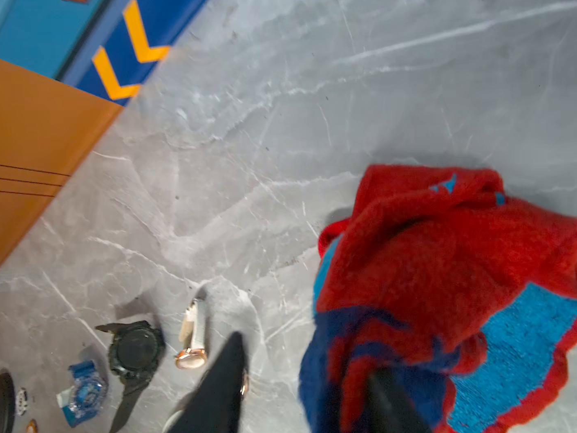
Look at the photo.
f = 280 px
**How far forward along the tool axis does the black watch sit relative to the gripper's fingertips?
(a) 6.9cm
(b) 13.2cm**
(b) 13.2cm

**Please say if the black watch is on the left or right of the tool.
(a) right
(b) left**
(b) left

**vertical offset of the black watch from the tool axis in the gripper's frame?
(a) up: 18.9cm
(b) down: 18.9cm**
(b) down: 18.9cm

